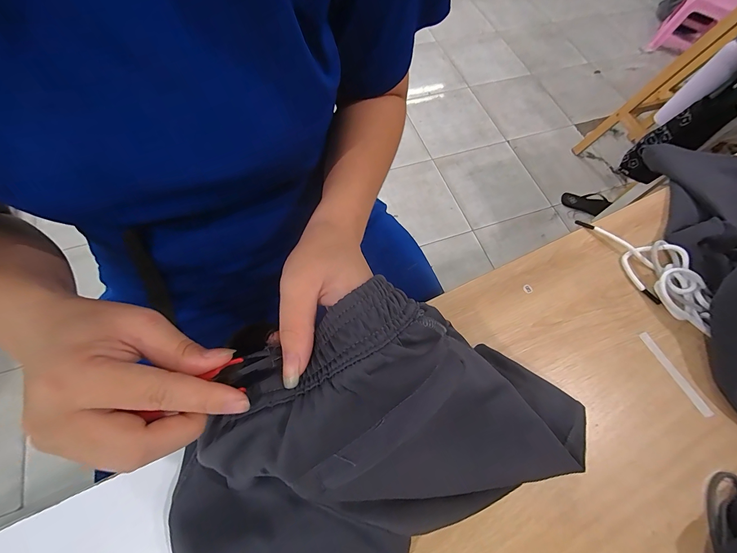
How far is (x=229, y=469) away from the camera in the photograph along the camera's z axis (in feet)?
0.63

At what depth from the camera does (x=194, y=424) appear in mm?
173

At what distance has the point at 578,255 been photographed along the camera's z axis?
1.338 feet

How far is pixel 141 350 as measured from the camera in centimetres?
18.1

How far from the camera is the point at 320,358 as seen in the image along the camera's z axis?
18.2cm

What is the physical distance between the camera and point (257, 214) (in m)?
0.32

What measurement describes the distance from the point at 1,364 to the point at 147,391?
147.7cm

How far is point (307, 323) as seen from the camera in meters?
0.19

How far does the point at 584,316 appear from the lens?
1.232 feet

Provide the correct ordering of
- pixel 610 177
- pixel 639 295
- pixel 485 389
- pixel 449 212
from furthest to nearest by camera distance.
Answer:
pixel 610 177, pixel 449 212, pixel 639 295, pixel 485 389

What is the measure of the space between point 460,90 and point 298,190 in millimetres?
1685

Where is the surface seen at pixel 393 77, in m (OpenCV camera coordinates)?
(0.023, -0.186, 0.294)

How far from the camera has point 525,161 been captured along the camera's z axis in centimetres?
151.3

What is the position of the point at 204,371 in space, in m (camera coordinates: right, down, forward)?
(-0.095, 0.054, 0.182)

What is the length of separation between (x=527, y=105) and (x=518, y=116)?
14.8cm

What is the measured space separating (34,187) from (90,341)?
0.11m

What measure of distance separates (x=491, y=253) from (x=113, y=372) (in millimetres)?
1278

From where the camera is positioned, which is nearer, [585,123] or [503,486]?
[503,486]

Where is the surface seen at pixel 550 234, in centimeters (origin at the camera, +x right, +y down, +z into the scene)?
(76.5, -17.9, 132.8)

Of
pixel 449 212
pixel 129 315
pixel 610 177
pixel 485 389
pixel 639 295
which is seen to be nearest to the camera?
pixel 129 315

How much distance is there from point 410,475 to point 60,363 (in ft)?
0.70

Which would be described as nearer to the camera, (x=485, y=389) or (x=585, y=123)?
(x=485, y=389)
